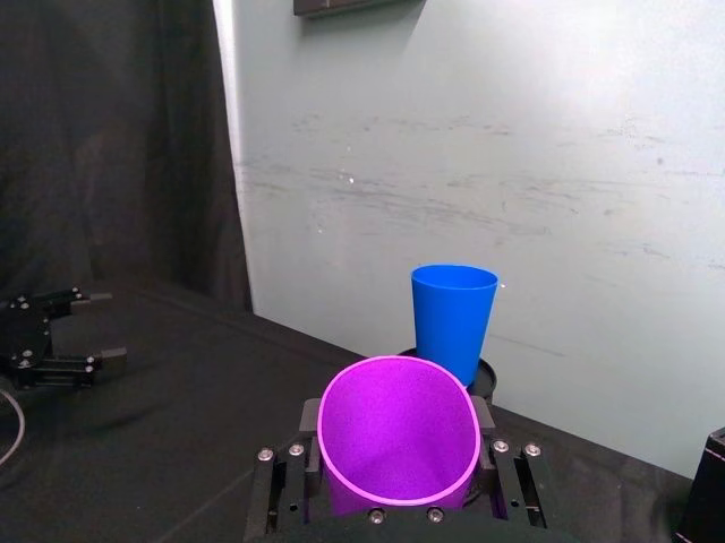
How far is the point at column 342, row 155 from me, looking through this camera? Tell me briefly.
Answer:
871mm or so.
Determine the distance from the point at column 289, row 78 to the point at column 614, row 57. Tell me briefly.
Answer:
That's roughly 599mm.
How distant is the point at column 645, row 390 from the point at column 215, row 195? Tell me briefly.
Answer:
approx 884mm
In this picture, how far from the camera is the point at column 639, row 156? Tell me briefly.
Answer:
Somewhere near 565mm.
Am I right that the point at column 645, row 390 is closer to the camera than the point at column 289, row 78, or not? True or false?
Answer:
true
